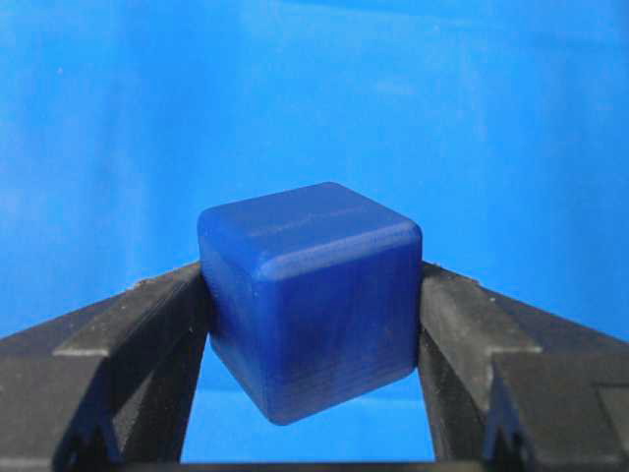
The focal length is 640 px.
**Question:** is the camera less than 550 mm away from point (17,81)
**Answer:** yes

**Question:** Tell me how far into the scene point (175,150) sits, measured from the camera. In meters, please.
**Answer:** ~0.419 m

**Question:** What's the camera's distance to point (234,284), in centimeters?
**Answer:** ~13.2 cm

